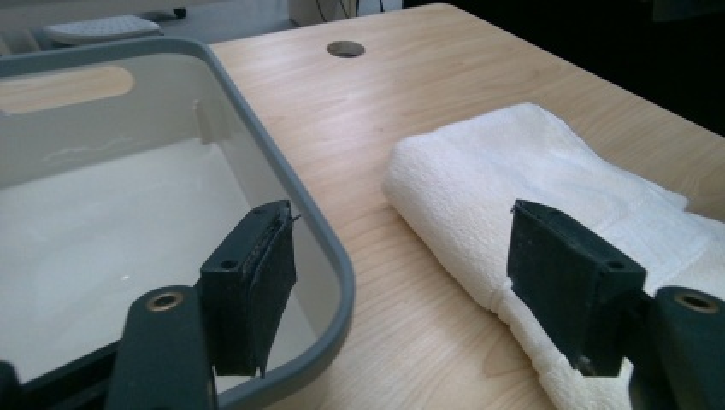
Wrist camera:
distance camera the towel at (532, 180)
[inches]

9.8 in

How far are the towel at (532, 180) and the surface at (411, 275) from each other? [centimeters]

10.3 cm

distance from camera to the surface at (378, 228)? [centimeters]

27.2 cm

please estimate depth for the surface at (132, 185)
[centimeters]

28.1 cm

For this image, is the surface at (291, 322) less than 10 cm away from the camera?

no

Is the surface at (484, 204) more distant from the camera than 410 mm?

no

